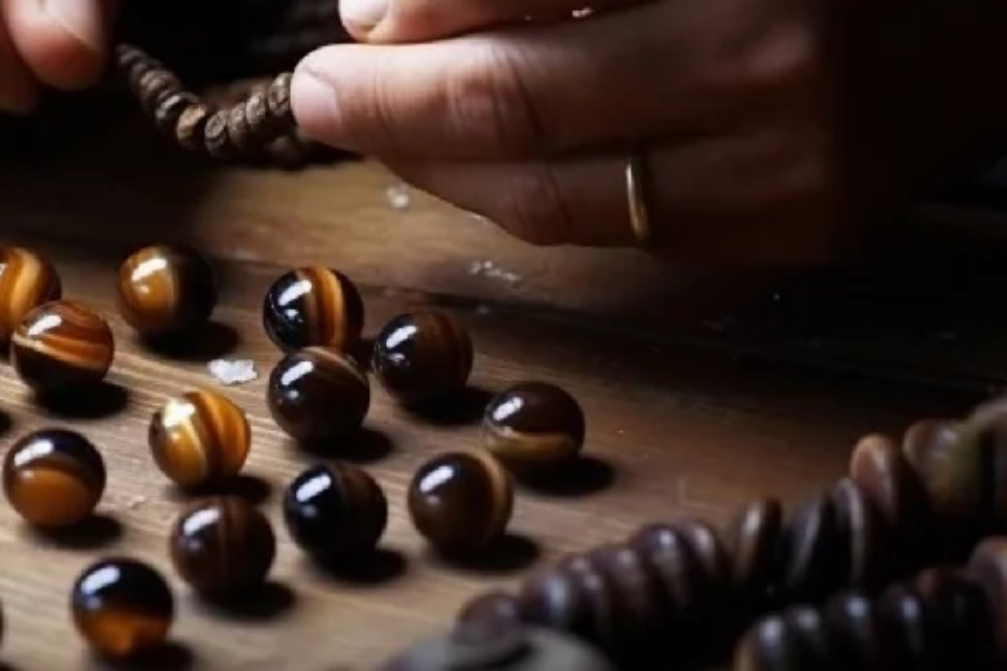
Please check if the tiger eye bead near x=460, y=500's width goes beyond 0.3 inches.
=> Yes.
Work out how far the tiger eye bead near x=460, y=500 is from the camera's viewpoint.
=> 59.2 centimeters.
